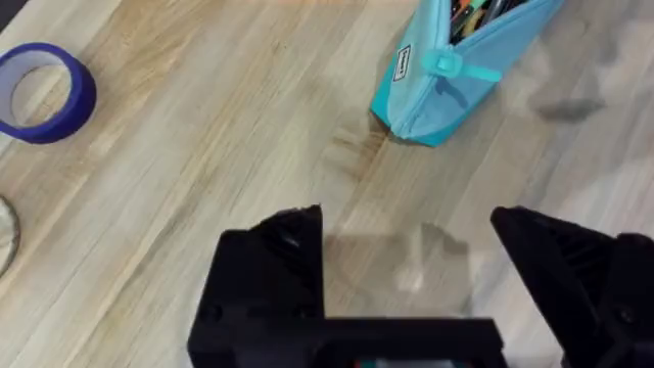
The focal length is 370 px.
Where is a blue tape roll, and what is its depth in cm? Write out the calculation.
Pixel: (31, 56)
Edges: (48, 44), (48, 142)
Apparent size = 142 - 44 = 98 px
True size: about 9.6 cm
Distance from the camera = focal length * true size / apparent size = 370 * 9.6 / 98 = 36.2 cm
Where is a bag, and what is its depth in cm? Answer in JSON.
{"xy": [441, 76], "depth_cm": 28.3}
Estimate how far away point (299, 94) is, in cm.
37.6
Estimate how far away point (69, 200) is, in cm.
35.8
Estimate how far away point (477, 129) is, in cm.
36.7
